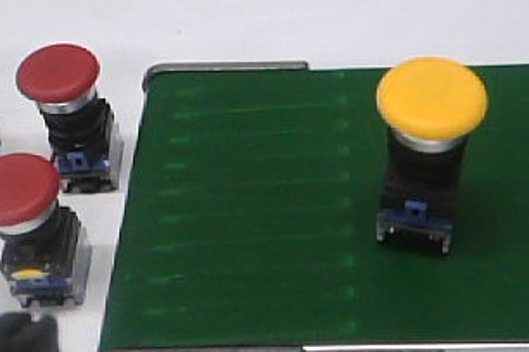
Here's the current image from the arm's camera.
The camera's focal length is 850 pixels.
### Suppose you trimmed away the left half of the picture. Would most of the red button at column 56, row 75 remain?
no

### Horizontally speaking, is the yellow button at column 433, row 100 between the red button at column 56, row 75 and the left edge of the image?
no

